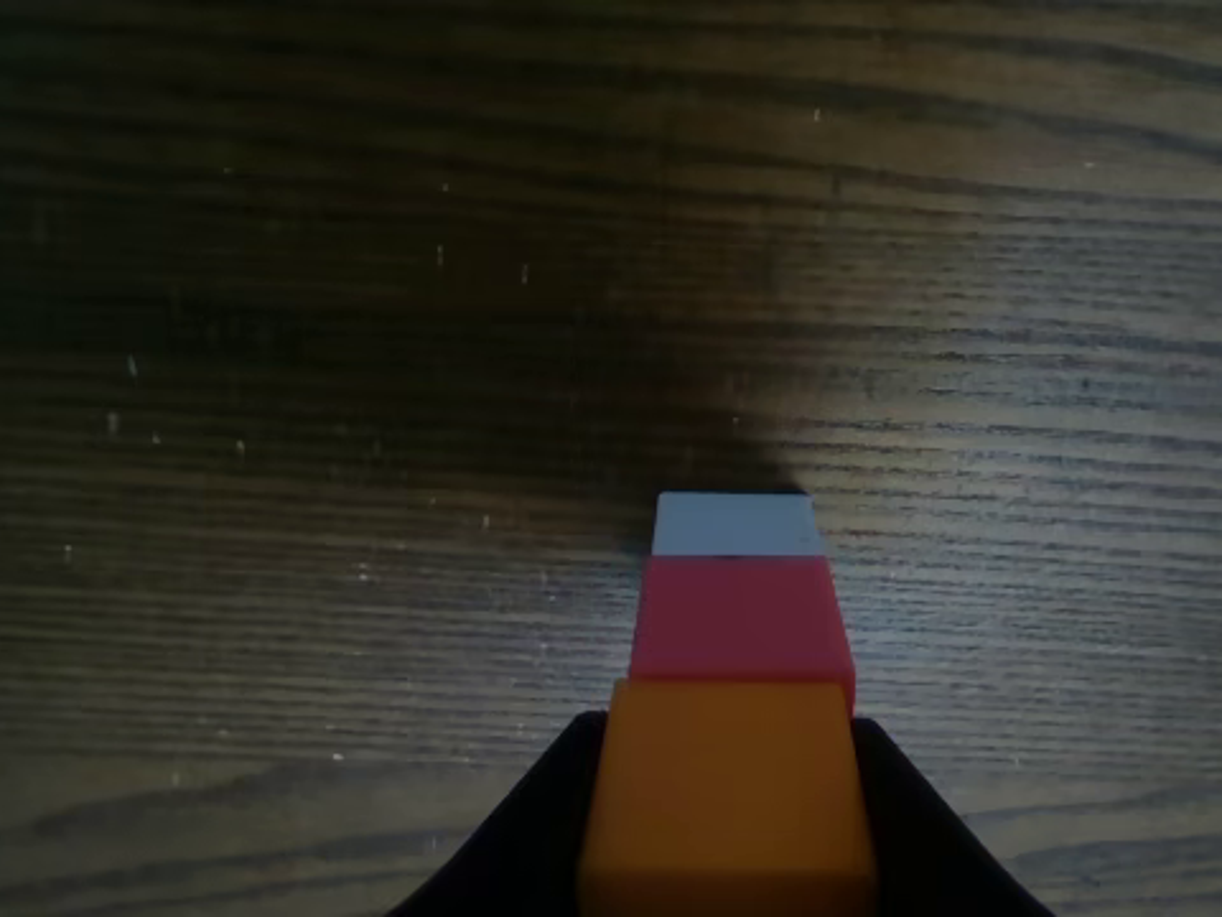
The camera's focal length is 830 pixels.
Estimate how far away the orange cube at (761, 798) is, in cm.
8.1
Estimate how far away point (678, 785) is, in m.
0.081
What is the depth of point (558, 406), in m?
0.135
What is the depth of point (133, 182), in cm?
12.1
